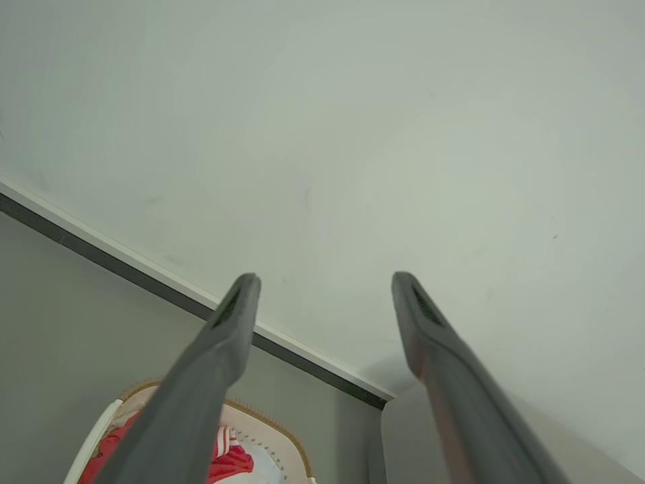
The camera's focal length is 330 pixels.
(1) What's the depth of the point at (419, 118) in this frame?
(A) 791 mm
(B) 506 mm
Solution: (B)
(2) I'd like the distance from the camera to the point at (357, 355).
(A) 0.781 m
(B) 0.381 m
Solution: (A)
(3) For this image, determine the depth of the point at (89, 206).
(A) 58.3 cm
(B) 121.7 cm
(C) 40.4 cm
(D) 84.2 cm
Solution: (A)
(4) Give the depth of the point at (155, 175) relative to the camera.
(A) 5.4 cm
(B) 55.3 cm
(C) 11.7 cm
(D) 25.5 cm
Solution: (B)
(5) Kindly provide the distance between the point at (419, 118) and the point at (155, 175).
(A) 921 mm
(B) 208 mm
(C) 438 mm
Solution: (C)
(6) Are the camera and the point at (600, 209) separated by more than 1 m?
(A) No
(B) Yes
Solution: (A)
